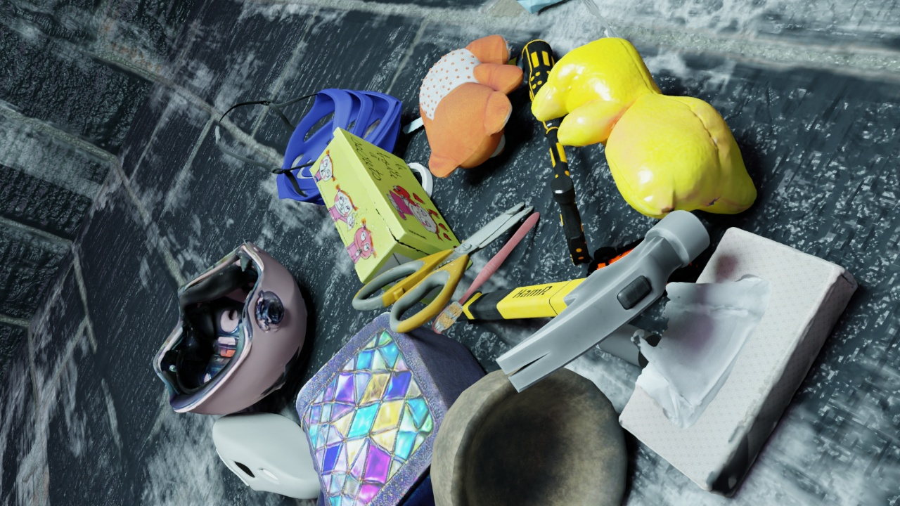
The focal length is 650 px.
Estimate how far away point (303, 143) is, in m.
0.840
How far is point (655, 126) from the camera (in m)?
0.502
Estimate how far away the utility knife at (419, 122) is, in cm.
87.0
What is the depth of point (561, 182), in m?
0.652
